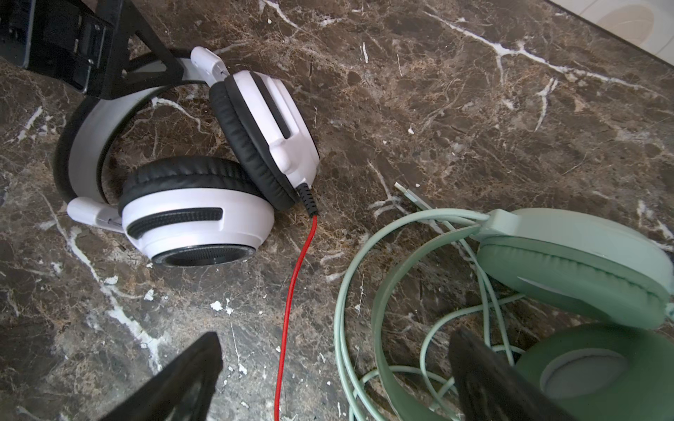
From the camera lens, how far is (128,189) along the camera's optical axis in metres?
0.146

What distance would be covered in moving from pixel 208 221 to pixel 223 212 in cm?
1.0

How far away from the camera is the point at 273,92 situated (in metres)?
0.156

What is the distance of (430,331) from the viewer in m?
0.203

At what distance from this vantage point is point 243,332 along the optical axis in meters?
0.212

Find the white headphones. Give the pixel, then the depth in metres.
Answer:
(204, 208), 0.144 metres

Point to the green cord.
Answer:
(342, 309)

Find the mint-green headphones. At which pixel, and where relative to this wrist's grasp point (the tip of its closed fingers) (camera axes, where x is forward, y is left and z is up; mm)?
(583, 262), offset (43, -145, 20)

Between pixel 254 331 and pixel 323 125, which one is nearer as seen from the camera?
pixel 254 331

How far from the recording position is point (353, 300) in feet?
0.718

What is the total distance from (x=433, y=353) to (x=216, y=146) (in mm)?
282

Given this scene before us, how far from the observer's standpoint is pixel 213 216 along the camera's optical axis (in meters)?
0.148

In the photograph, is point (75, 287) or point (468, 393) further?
point (75, 287)

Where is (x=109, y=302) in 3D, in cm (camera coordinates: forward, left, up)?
(21.5, 20.7, -8.1)

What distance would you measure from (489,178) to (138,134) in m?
0.369

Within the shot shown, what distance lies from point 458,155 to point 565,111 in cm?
13.5

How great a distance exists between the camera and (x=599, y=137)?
0.841ft

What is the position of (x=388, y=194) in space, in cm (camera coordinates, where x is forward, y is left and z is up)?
(23.9, -5.2, 1.2)

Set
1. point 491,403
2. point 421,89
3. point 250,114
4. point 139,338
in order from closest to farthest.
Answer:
point 491,403
point 250,114
point 139,338
point 421,89

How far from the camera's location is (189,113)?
0.830ft
